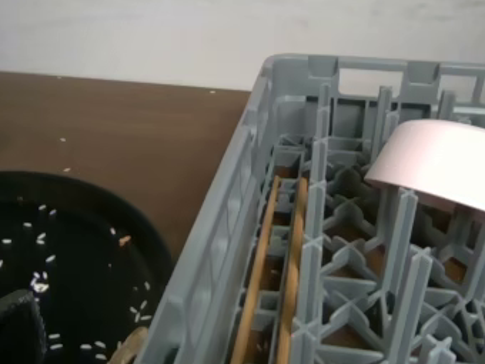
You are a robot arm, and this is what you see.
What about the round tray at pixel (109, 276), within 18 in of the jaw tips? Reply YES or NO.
YES
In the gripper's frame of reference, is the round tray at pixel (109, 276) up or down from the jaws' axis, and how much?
down: 5.9 in
